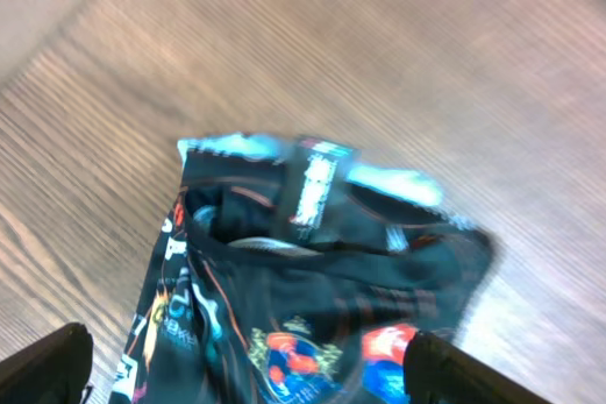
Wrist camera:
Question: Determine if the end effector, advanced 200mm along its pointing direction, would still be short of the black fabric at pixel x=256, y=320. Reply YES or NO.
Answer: NO

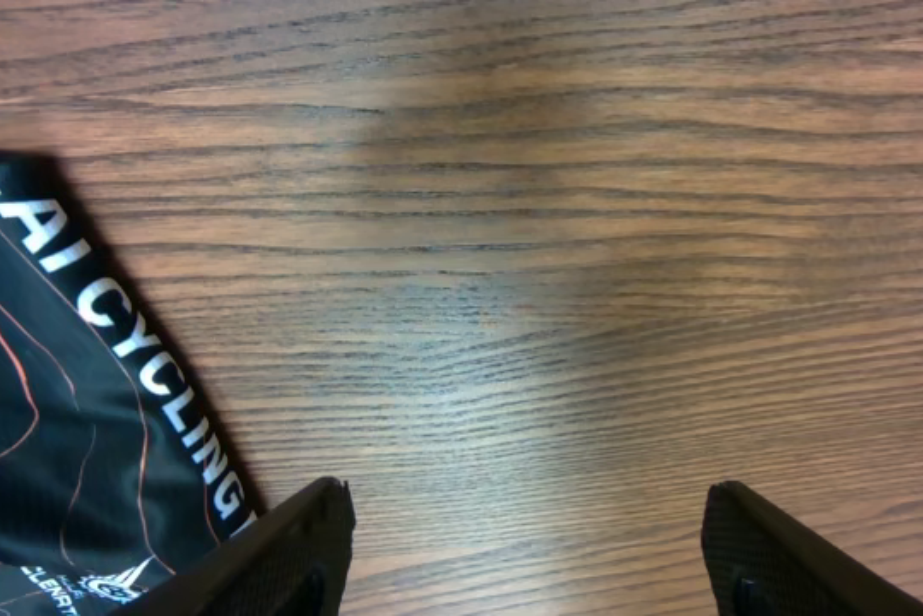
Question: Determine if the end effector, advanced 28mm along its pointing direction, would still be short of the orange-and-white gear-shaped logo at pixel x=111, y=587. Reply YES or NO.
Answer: YES

